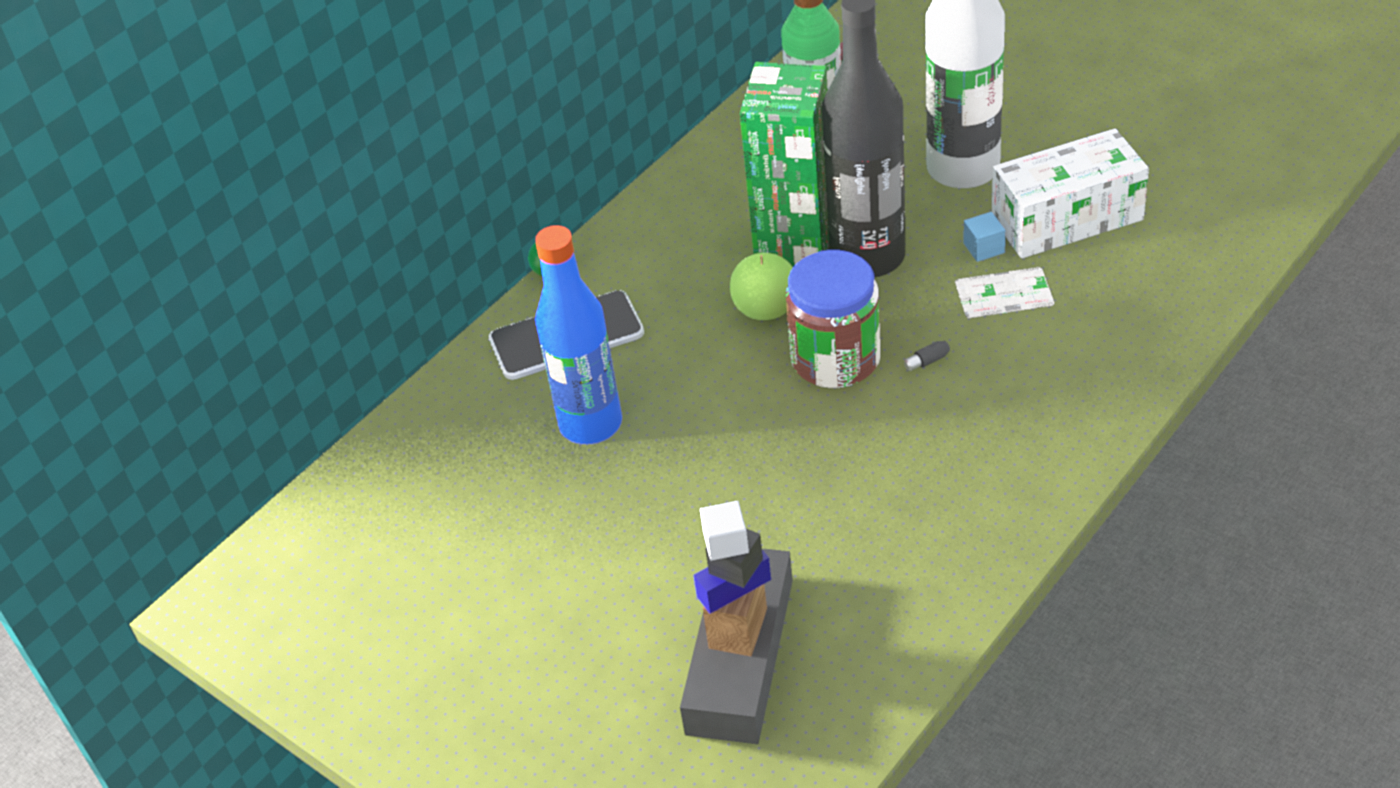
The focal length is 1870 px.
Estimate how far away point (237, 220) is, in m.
1.96
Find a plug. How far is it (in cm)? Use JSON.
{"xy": [927, 355], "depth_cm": 175.4}
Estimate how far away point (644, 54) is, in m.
2.42
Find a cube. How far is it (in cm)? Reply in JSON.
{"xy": [724, 530], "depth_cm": 141.5}
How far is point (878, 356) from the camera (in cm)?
176.0
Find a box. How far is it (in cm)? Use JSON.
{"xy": [1069, 192], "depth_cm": 181.1}
